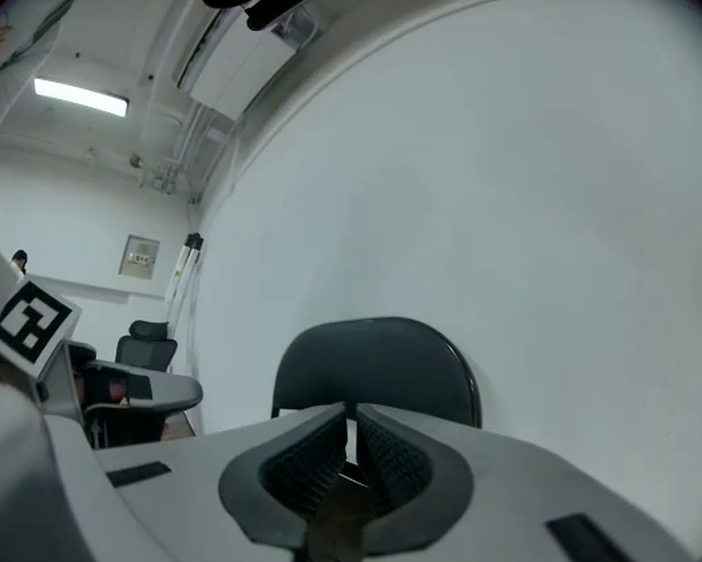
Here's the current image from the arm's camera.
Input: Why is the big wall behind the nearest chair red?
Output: The wall behind that chair is actually white, not red.
Input: Tell me: the surface at x=349, y=253 or the surface at x=252, y=151, which is nearer the camera?
Output: surface at x=349, y=253
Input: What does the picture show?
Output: A wide-angle view from a gripper shows its dark jaws over a grey surface, with a black chair back against a white wall and an office chair and ceiling fixtures to the left.
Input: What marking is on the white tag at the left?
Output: It has a black and white square pattern, like a fiducial marker.
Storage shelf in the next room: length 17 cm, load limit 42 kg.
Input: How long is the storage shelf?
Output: The storage shelf is 17 cm long.
Input: For my depth test, please say which of the surface at x=305, y=317 and the surface at x=401, y=250 is the farther object.
Output: surface at x=305, y=317
Input: delta depth the surface at x=377, y=299 vs the backrest seen at x=380, y=361? Measure in centimeters.
Output: 7.5
